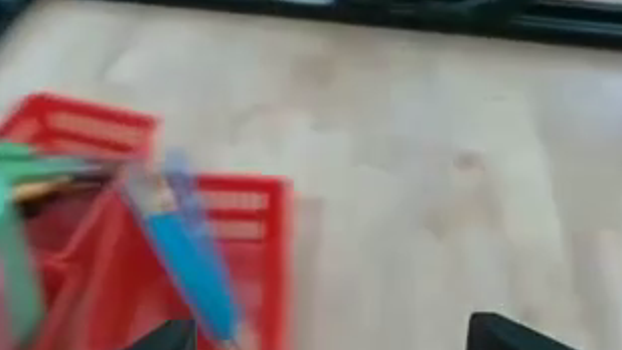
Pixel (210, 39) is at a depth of 26.7 inches.
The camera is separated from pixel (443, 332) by 17.0 inches.
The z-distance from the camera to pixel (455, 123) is 23.6 inches.
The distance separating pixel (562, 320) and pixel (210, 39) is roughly 17.0 inches.
